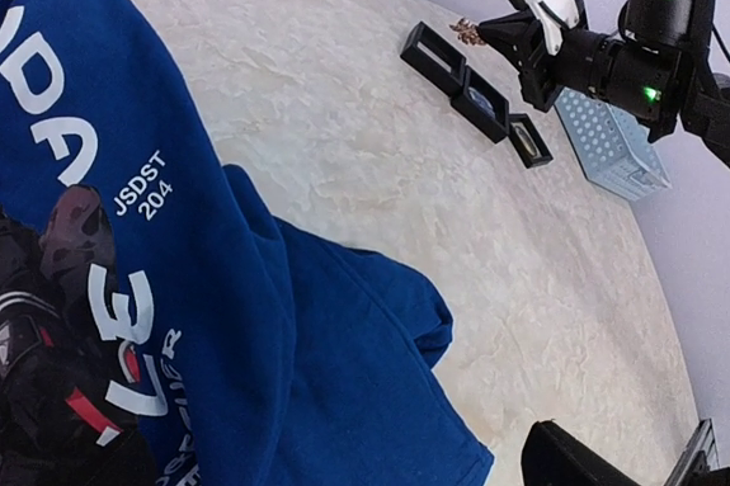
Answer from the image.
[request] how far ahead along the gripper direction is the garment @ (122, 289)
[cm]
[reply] 7.3 cm
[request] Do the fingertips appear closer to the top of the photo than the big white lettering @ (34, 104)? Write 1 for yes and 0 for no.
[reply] 0
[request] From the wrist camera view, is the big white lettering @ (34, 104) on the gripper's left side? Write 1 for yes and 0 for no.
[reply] 1
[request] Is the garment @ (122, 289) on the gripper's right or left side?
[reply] left
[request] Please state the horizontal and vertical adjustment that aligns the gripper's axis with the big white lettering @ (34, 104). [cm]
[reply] left 10.8 cm, up 7.2 cm
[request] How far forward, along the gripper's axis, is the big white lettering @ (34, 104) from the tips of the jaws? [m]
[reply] 0.078 m
